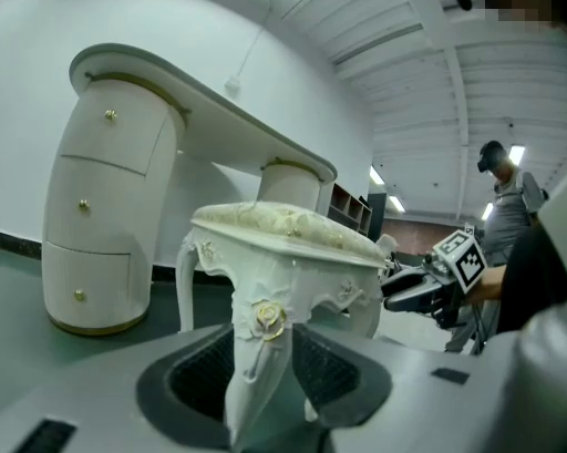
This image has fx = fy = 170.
Report the depth value at point (x=261, y=199).
a: 1528 mm
b: 173 mm
c: 739 mm
d: 358 mm
Answer: c
Report the depth value at point (x=160, y=185).
a: 733 mm
b: 432 mm
Answer: b
What is the distance between the camera and point (x=354, y=187)?
a: 981 mm
b: 511 mm
c: 3609 mm
d: 1882 mm
Answer: d
Distance from camera to point (x=285, y=160) minus distance to point (x=117, y=220): what is it?
a: 859 mm
b: 401 mm
Answer: b
What is the distance between the camera and point (x=378, y=158)?
a: 1927 mm
b: 638 mm
c: 3350 mm
d: 1109 mm
Answer: c
